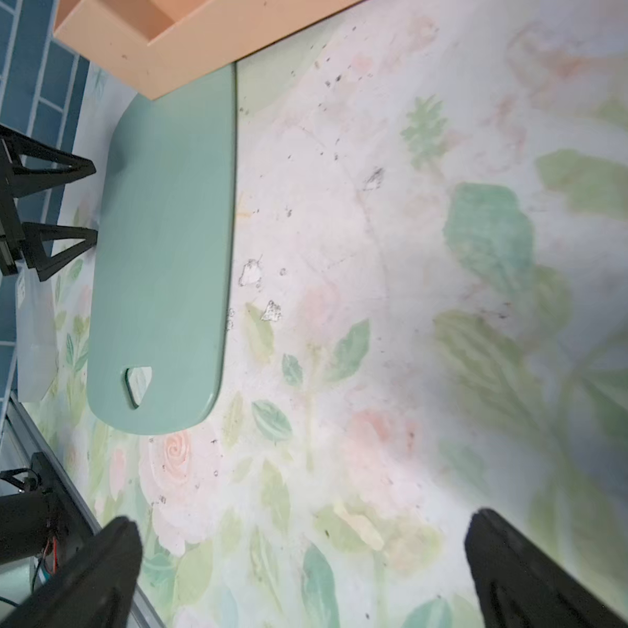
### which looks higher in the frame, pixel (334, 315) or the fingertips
pixel (334, 315)

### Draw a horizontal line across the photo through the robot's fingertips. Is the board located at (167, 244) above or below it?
above

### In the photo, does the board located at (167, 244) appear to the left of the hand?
yes

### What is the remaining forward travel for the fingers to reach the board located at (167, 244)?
approximately 9.6 inches

